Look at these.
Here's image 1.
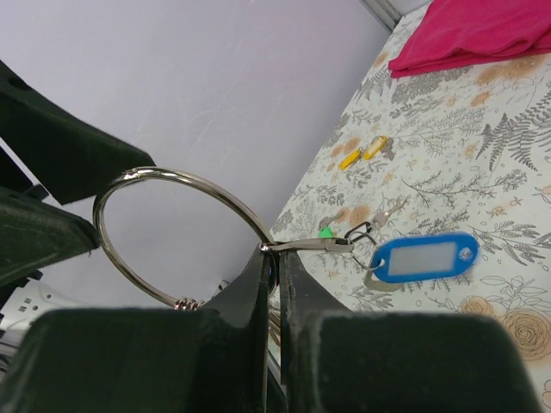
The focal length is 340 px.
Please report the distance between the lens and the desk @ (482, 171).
13.8 in
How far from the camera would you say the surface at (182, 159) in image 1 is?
27.1 in
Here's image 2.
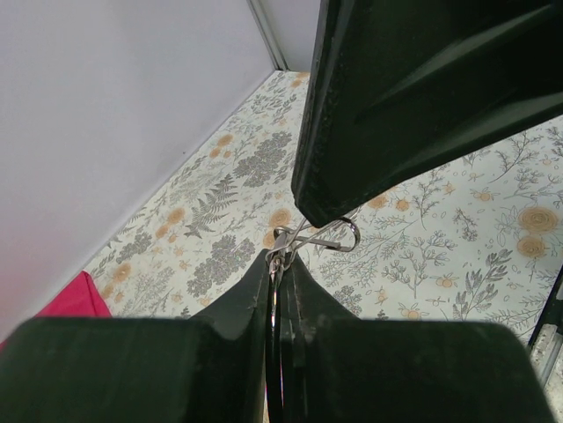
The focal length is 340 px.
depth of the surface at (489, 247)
16.4 in
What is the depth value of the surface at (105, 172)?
27.6 in
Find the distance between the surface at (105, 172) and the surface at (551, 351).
30.1 in
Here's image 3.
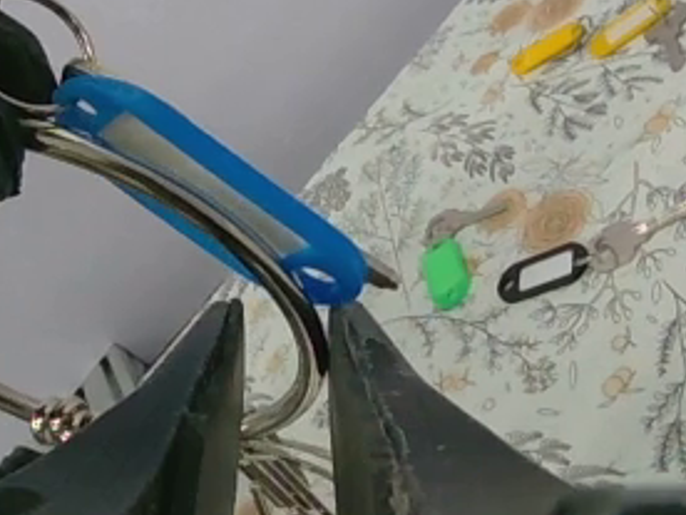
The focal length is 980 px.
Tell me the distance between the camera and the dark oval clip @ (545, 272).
17.7 in
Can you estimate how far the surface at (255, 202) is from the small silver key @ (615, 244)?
13.2 in
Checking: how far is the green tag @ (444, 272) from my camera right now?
19.8 in
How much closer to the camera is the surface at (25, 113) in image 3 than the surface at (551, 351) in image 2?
8.5 in
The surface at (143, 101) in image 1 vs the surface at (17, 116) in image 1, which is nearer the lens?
the surface at (17, 116) in image 1
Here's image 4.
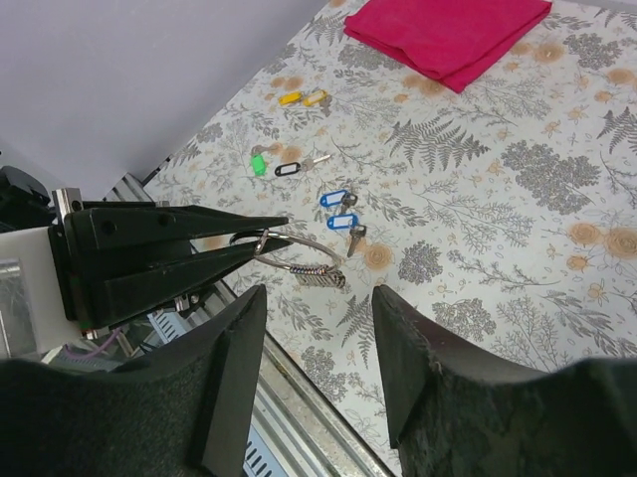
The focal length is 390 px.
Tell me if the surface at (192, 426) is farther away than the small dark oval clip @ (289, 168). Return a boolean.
false
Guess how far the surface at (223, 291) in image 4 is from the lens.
24.1 in
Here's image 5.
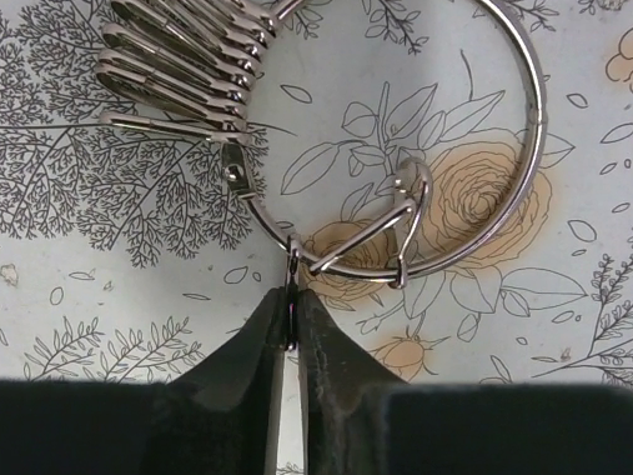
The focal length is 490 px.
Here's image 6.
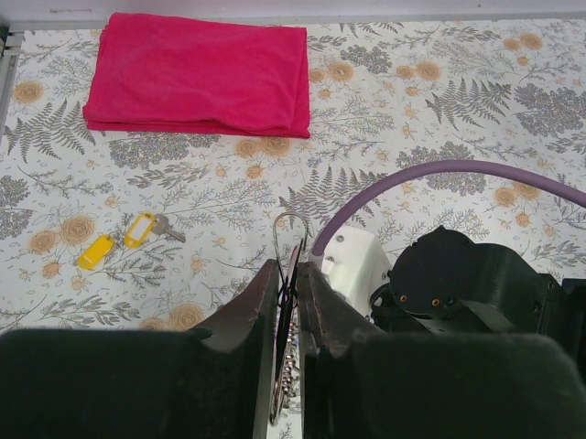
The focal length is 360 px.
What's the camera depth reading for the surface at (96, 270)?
16.5 in
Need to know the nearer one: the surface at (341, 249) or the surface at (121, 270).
the surface at (341, 249)
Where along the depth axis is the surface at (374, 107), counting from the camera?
21.3 in
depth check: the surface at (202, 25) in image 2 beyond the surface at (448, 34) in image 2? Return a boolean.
true
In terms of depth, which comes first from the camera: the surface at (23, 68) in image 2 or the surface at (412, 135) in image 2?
the surface at (412, 135) in image 2
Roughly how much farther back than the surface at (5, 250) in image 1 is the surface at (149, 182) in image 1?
21.5 in
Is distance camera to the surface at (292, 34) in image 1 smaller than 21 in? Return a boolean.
false
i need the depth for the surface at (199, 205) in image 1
28.1 in
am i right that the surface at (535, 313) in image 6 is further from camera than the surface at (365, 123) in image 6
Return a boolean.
false
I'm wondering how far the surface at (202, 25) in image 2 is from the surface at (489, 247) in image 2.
28.0 in
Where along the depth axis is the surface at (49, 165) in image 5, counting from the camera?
5.4 in
